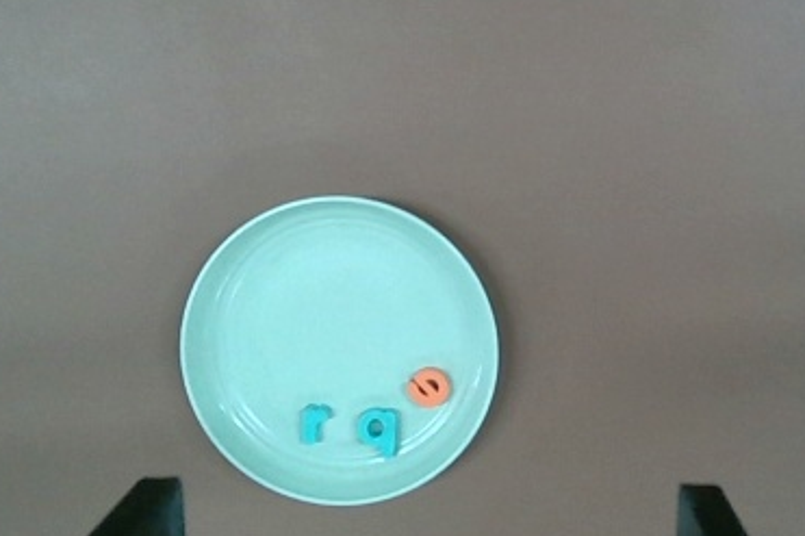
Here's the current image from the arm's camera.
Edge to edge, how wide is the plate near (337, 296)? 0.199 m
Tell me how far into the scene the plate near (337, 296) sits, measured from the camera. 0.540 m
